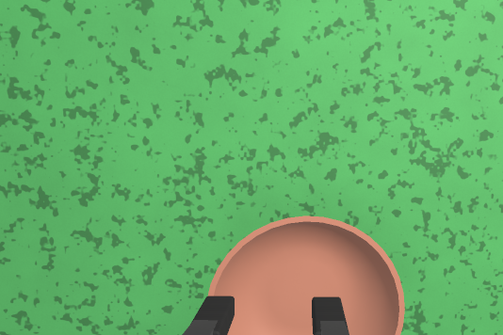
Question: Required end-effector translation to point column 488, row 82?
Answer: 12.1 cm right, 9.5 cm up and 8.9 cm forward, gripper frame.

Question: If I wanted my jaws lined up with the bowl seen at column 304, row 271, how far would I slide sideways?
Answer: Roughly 1.3 cm right.

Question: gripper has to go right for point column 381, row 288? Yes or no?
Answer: Yes

